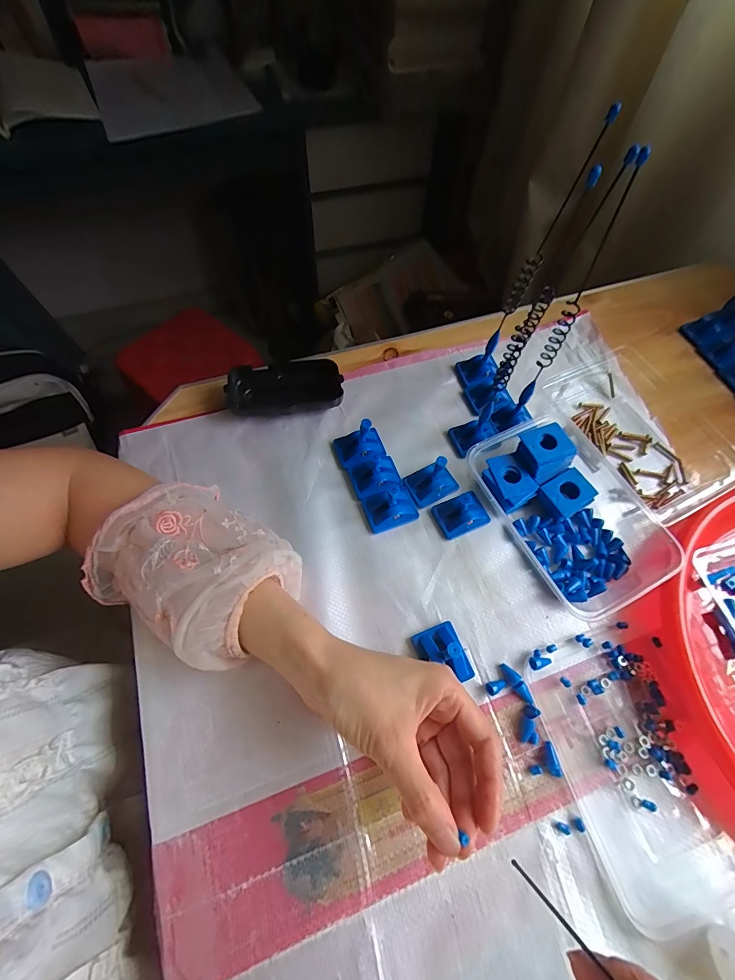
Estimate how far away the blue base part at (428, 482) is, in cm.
35.9
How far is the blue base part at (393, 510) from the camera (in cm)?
35.8
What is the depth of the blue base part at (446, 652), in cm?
30.5
